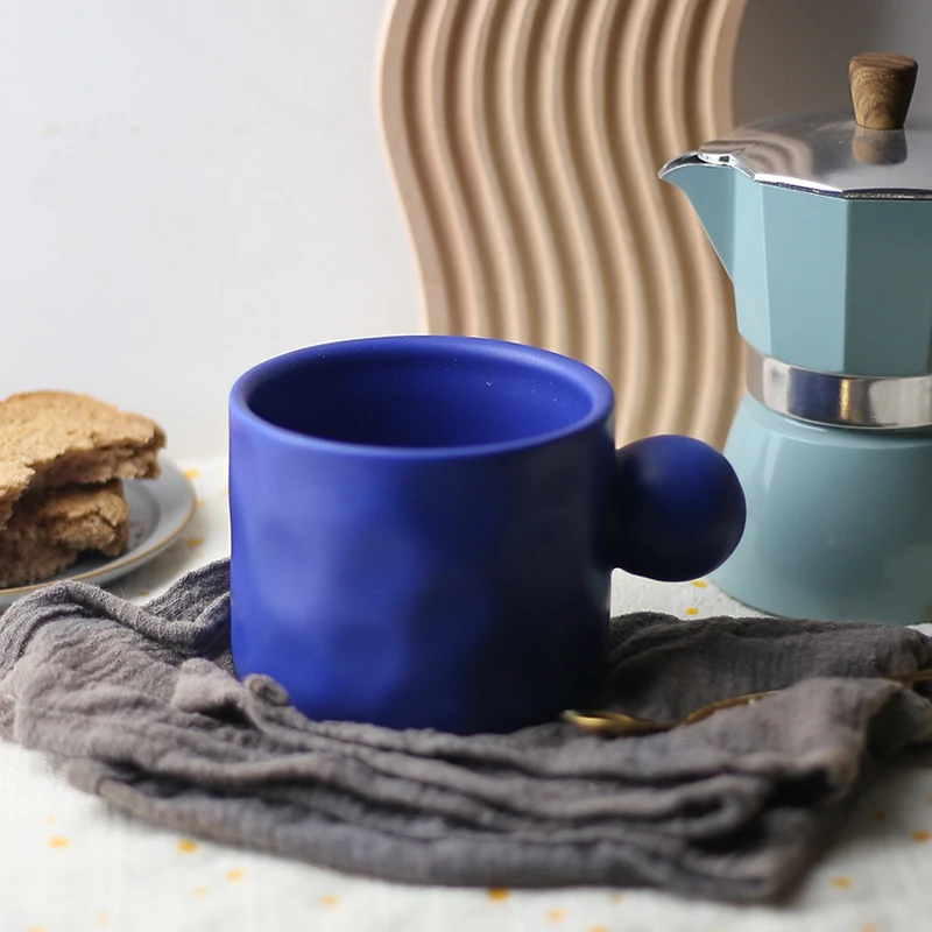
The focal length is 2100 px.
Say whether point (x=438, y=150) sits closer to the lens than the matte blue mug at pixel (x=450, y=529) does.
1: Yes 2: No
2

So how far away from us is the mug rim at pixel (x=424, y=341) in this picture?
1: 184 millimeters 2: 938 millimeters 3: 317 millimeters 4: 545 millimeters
4

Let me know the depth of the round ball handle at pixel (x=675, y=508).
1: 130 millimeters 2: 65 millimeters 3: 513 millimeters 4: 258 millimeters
3

